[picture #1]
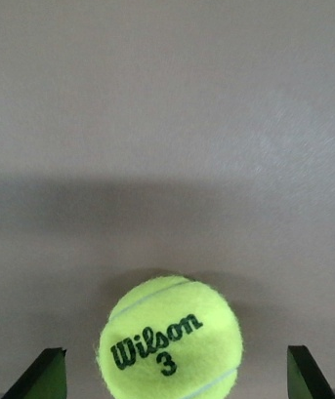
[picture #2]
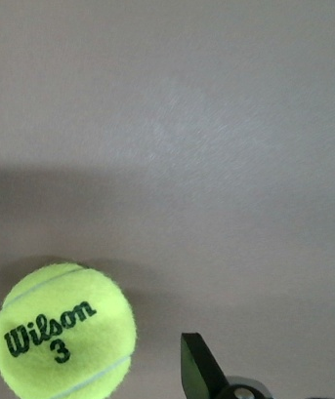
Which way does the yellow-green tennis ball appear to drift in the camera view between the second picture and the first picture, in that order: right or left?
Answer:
right
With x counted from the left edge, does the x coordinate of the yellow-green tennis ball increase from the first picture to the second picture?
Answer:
no
